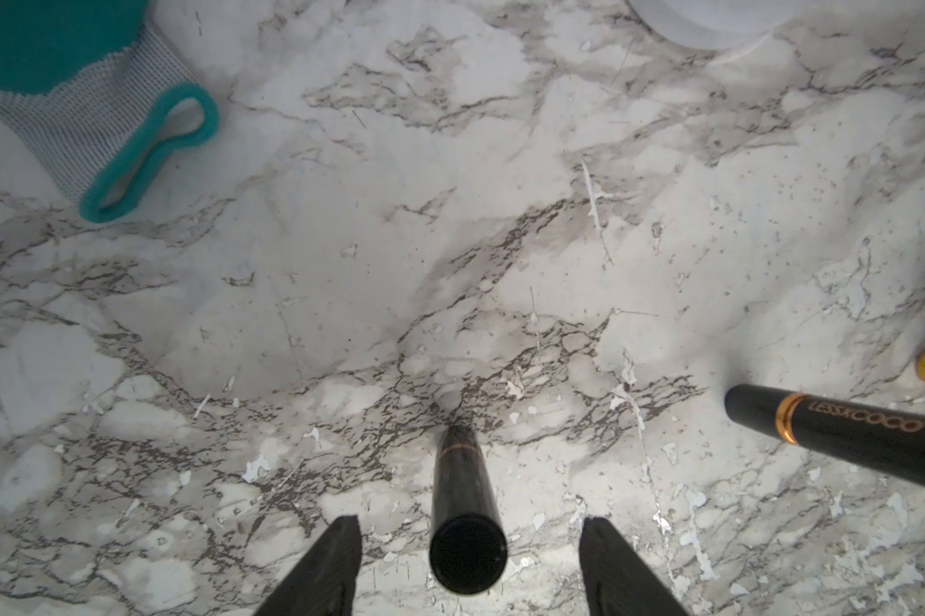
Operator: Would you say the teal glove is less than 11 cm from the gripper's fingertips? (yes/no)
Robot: no
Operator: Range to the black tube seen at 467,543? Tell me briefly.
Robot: Looks like 9.5 cm.
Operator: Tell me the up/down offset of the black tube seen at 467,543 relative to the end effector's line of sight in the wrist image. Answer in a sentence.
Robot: Shift 0.2 cm down to line up.
